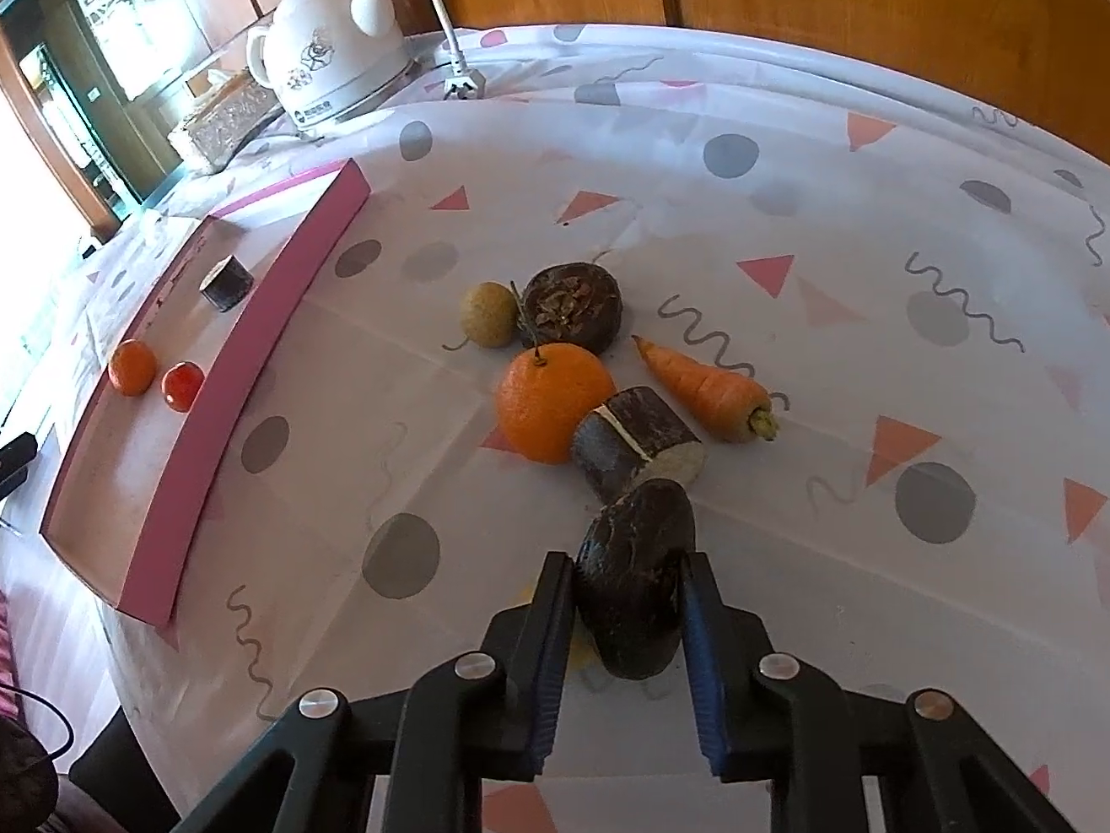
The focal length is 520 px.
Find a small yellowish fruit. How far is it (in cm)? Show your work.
Position in the image: (489, 315)
Opposite edges: (489, 281), (489, 348)
Size in the image = 348 - 281 = 67 px
True size ~ 2.8 cm
Depth = focal length * true size / size in the image = 520 * 2.8 / 67 = 21.7 cm
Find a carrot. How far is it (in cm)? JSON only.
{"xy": [704, 389], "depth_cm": 17.1}
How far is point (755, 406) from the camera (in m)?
0.164
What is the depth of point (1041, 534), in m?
0.139
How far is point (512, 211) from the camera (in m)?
0.260
